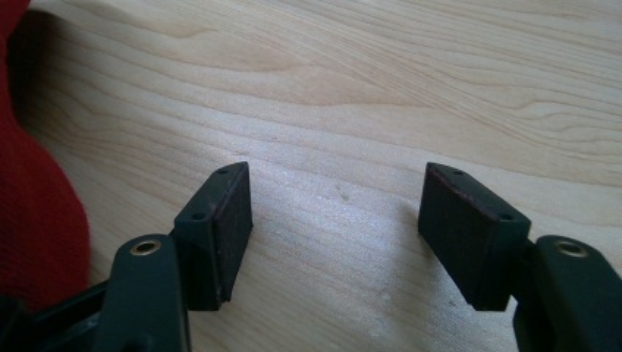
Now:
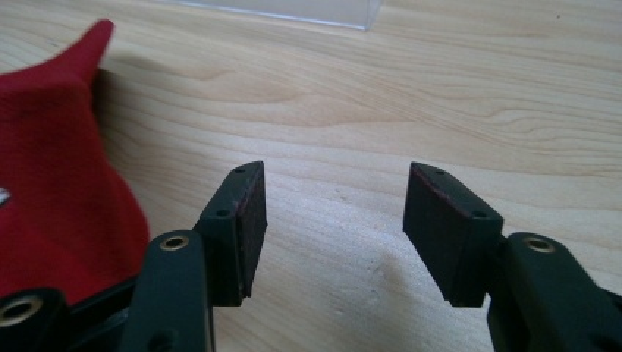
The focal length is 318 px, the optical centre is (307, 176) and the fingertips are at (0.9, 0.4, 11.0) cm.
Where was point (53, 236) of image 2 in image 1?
out of view
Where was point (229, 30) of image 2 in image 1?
out of view
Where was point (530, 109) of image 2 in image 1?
[566, 103]
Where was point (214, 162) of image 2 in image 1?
[186, 141]
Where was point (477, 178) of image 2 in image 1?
[504, 182]
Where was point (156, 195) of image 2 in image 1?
[109, 179]
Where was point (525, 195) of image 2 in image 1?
[560, 207]
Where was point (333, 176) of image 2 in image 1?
[333, 169]
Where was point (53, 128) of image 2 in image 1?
out of view
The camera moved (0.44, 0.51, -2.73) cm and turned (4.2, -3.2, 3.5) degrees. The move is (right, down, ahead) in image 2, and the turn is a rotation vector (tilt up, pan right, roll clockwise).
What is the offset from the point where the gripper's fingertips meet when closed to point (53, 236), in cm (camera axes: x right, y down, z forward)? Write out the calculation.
Match in image 1: out of view, so can't triangulate
Depth ≈ 10.8 cm
Right of the camera = (x - centre x) * depth / focal length = (53 - 307) * 10.8 / 318 = -8.6 cm
Down from the camera = (y - centre y) * depth / focal length = (236 - 176) * 10.8 / 318 = 2.0 cm
From the fingertips = (right, down, depth) - fingertips = (-8.6, 2.0, 10.8) - (0.9, 0.4, 11.0) = (-9.5, 1.6, -0.2) cm
If I closed now, would that point be between the fingertips? no
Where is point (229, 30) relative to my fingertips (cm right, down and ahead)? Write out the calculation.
Match in image 1: out of view, so can't triangulate
Depth ≈ 21.5 cm
Right of the camera = (x - centre x) * depth / focal length = (229 - 307) * 21.5 / 318 = -5.3 cm
Down from the camera = (y - centre y) * depth / focal length = (30 - 176) * 21.5 / 318 = -9.9 cm
From the fingertips = (right, down, depth) - fingertips = (-5.3, -9.9, 21.5) - (0.9, 0.4, 11.0) = (-6.2, -10.3, 10.5) cm
If I closed now, would that point be between the fingertips? no
